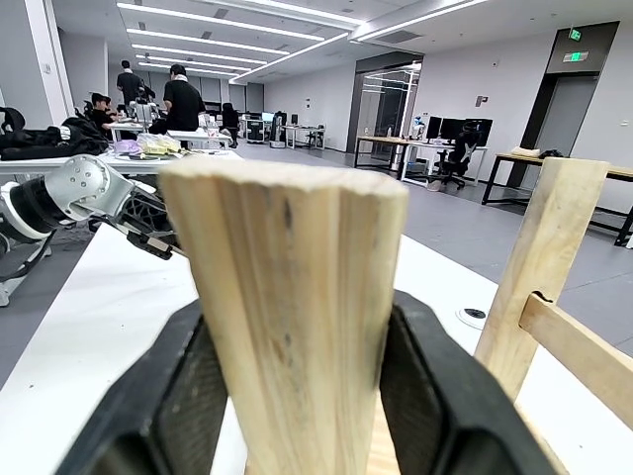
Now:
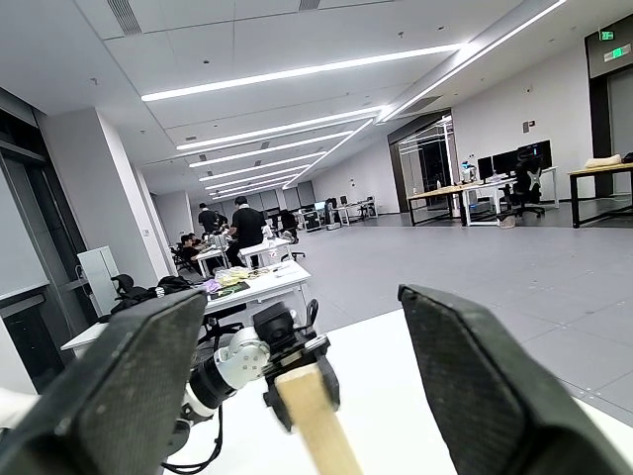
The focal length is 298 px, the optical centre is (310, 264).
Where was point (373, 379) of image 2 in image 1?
hidden
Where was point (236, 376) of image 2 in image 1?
moved
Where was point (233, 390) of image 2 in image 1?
moved
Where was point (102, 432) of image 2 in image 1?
on the gripper
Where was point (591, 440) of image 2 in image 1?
on the gripper
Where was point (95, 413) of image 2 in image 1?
on the gripper
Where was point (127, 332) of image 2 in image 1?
on the gripper
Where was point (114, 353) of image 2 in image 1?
on the gripper
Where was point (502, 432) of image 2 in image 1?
on the gripper
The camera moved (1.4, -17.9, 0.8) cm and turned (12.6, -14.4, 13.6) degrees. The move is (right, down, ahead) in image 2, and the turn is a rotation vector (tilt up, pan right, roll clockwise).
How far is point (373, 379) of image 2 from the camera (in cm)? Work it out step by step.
Same point in image 1: hidden, so can't triangulate
Depth by eye ≈ 61.8 cm
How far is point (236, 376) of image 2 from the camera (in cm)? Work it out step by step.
Same point in image 1: it moved, so can't triangulate
Depth by eye ≈ 36.7 cm
